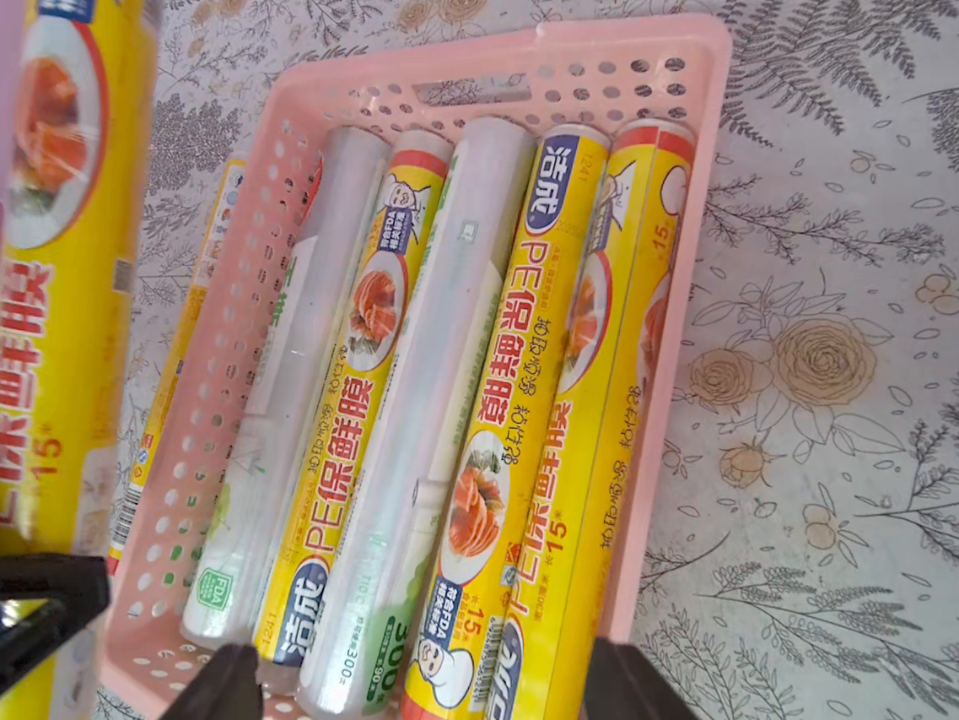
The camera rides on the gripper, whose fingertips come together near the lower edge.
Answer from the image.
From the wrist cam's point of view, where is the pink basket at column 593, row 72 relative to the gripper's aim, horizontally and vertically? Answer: 80 millimetres to the right, 82 millimetres up
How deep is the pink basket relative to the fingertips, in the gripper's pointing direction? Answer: 232 millimetres
